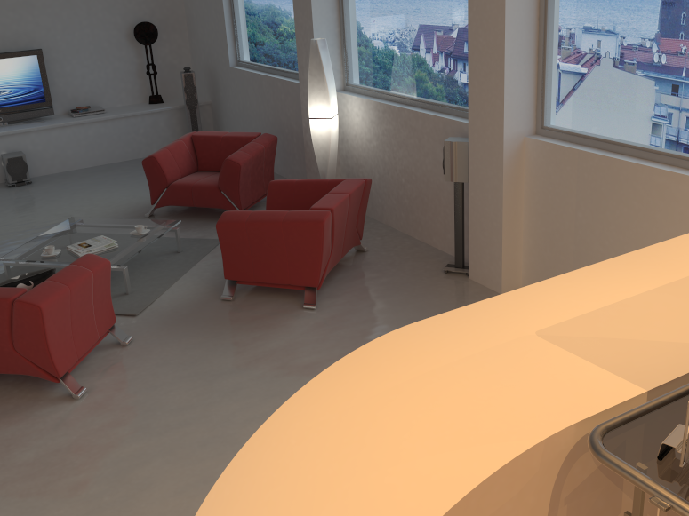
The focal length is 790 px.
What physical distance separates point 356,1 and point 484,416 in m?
6.63

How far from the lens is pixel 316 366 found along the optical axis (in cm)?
519

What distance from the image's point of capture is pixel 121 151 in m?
10.8

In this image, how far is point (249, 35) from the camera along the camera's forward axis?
32.2 feet

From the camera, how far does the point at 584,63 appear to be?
17.2 ft

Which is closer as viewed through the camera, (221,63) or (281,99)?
(281,99)

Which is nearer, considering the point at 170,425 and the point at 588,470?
the point at 588,470

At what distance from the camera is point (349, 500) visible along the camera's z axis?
141 cm

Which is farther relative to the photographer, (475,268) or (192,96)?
(192,96)

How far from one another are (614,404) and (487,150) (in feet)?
14.8

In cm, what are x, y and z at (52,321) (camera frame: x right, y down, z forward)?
(-178, 38, 480)

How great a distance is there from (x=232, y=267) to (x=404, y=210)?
1907mm

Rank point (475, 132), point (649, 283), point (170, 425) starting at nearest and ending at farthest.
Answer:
point (649, 283), point (170, 425), point (475, 132)

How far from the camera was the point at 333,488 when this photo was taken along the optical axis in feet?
4.76

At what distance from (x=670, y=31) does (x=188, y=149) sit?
5.38 metres

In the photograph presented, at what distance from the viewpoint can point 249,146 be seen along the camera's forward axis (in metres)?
8.13

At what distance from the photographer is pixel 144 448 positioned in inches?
175

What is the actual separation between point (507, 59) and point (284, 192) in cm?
232

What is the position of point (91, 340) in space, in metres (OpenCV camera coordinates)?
(-1.71, 0.56, 5.33)

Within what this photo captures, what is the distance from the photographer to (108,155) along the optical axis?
35.1 feet

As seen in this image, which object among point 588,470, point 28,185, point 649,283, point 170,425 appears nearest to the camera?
point 588,470

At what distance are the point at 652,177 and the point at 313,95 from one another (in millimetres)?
3575

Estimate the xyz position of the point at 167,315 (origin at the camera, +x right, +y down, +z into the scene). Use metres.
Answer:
(-1.36, 0.44, 6.06)
